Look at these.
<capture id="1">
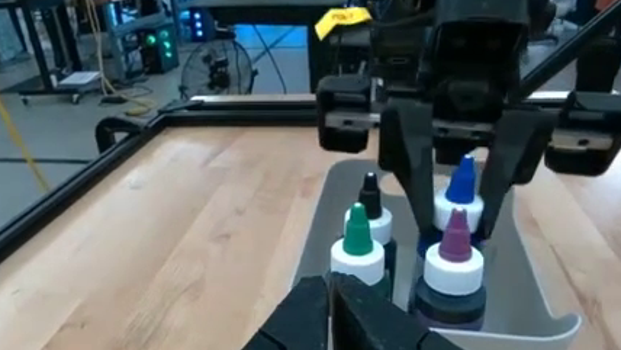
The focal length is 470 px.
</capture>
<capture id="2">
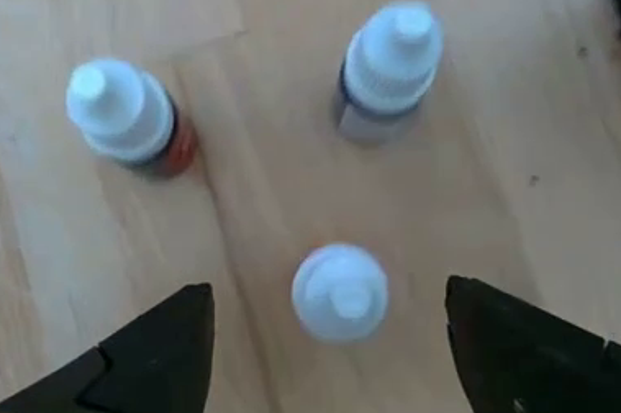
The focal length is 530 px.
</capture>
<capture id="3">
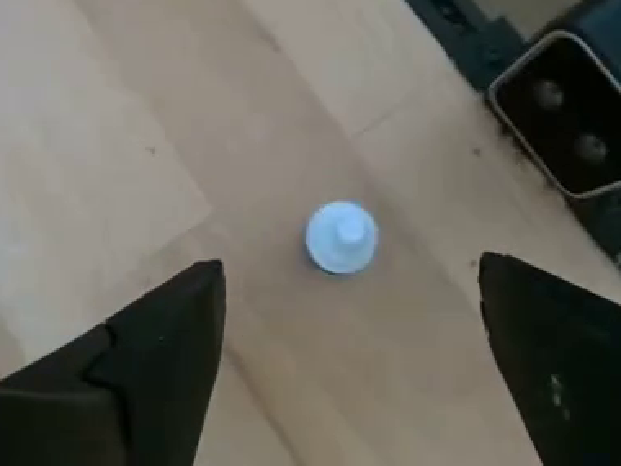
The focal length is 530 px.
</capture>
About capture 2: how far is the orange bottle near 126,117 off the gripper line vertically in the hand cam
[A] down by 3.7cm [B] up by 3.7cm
[B] up by 3.7cm
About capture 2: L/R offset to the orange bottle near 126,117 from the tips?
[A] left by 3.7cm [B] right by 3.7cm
[A] left by 3.7cm
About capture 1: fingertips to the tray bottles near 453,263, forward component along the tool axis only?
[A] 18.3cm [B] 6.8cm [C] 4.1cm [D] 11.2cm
[D] 11.2cm
